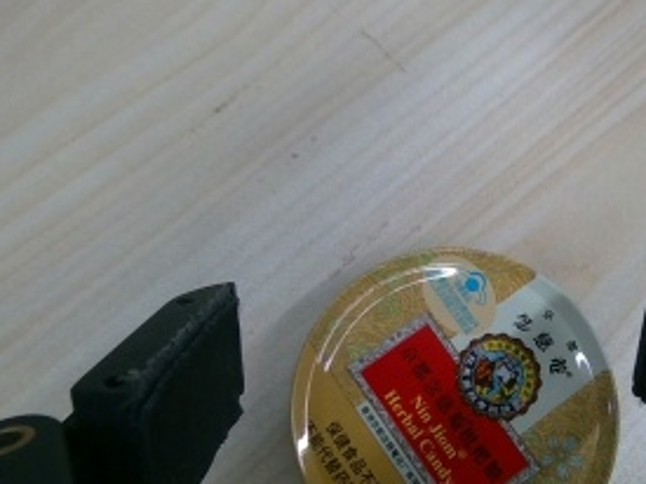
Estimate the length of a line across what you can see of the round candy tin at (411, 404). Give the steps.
True size ≈ 6.8 cm
Edges: (292, 404), (614, 404)
Apparent size = 614 - 292 = 322 px
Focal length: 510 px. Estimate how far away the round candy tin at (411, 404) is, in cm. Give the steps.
Distance = focal length · true size / apparent size = 510 · 6.8 / 322 = 10.8 cm
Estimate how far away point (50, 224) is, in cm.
13.7
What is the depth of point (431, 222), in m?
0.14
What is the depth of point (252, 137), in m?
0.14
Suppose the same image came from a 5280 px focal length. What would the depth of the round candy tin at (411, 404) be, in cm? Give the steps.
Distance = focal length · true size / apparent size = 5280 · 6.8 / 322 = 111.5 cm
